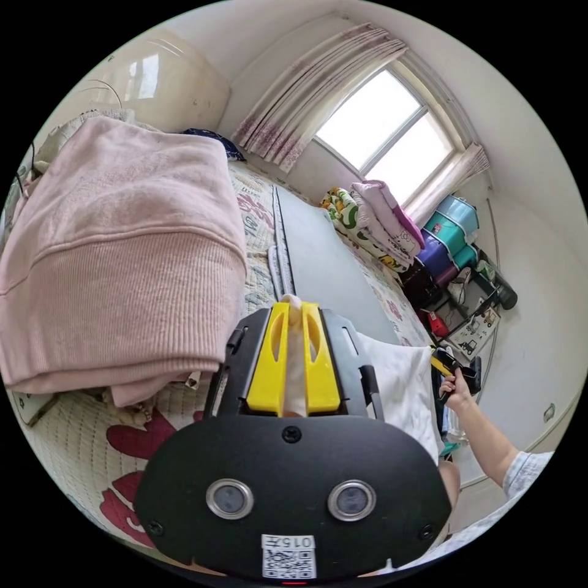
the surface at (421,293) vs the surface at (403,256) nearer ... the surface at (403,256)
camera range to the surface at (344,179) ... 1.77 m
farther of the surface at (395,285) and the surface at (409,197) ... the surface at (409,197)
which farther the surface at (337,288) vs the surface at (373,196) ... the surface at (373,196)
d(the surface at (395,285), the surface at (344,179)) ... 1.41 m
